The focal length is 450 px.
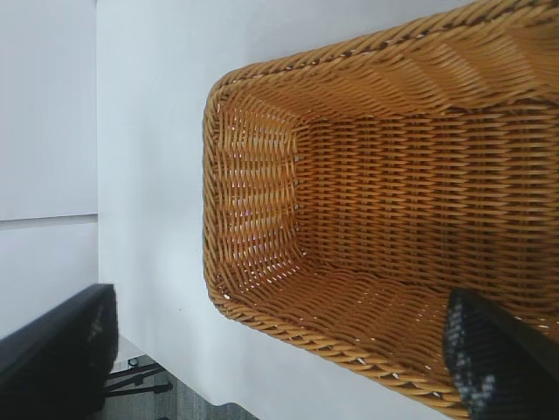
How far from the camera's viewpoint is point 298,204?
1.277 ft

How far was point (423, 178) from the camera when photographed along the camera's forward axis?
30.2 cm

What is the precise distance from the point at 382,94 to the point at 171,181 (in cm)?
37.5

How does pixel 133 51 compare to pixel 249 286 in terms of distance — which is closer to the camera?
pixel 249 286

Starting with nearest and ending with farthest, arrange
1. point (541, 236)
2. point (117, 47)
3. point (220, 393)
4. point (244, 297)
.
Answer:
point (541, 236) → point (244, 297) → point (220, 393) → point (117, 47)

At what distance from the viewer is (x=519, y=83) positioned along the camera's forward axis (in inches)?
9.49

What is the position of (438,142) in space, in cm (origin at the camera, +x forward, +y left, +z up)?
(29.3, -10.1, 4.5)

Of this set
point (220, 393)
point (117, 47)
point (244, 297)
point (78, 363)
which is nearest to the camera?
point (78, 363)

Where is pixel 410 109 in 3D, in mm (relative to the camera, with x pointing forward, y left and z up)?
(297, -84, 68)

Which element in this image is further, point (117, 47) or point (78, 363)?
point (117, 47)

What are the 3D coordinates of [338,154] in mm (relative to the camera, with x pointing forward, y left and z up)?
(352, -41, 44)

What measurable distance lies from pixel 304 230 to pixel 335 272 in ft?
0.17

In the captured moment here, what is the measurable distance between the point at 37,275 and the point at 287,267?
601 millimetres

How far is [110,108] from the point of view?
73.2 centimetres

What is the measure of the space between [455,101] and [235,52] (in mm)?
271

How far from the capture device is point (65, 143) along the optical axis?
774 mm

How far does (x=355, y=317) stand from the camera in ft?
0.94

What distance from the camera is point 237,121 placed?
35.6 centimetres

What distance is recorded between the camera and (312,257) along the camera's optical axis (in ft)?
1.24

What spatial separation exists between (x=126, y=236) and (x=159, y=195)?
138 mm

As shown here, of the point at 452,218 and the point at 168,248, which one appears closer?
the point at 452,218

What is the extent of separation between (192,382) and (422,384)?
422 mm

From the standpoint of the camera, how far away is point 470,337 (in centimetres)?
10.6
